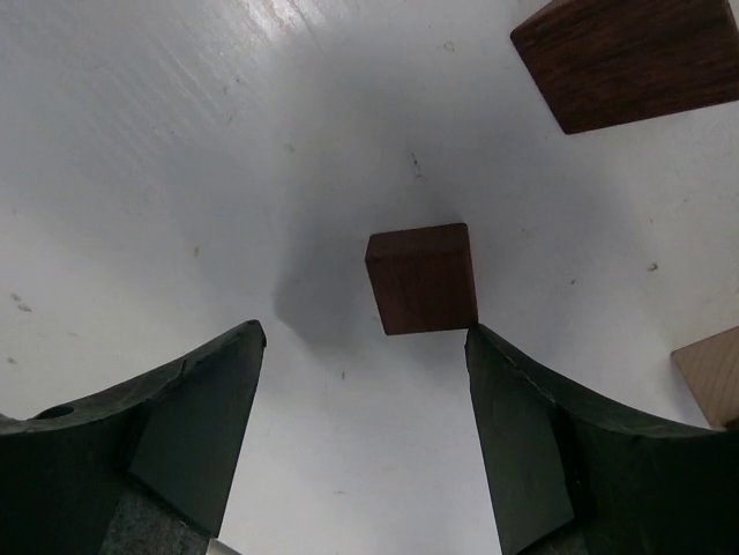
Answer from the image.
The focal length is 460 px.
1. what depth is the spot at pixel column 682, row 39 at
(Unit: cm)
The spot at pixel column 682, row 39 sits about 8.0 cm away.
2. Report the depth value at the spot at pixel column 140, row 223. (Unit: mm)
That's 145 mm.
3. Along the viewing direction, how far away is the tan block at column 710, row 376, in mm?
Maybe 139 mm.
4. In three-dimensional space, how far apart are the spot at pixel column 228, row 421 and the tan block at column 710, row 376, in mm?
I'd say 144 mm.
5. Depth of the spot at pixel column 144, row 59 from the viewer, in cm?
Looks like 11.4 cm.
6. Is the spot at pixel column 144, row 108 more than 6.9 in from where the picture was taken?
No.
